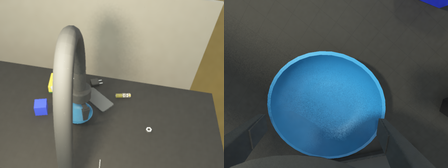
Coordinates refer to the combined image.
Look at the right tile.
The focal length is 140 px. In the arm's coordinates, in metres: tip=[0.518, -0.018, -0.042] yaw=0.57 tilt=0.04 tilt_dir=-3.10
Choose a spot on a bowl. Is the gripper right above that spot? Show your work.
Bowl: at (326, 104)
Where the gripper would land: (326, 108)
Error right in the image ≈ 0.000 m
Error up in the image ≈ 0.004 m
Image right, in the arm's axes = (cos(yaw), sin(yaw)) = (cos(0.57), sin(0.57)) = (0.842, 0.540)
Image up, in the arm's axes = (-sin(yaw), cos(yaw)) = (-0.540, 0.842)
Move = error right × image right + error up × image up = 0.000 × (0.842, 0.540) + 0.004 × (-0.540, 0.842) = (-0.002, 0.003) m
New position = tip + move = (0.518, -0.018) + (-0.002, 0.003) = (0.516, -0.015) m
Distance to move = √((-0.002)² + 0.003²) = 0.004 m
Lined up (within 0.02 m)? 0.004 < 0.02, so yes
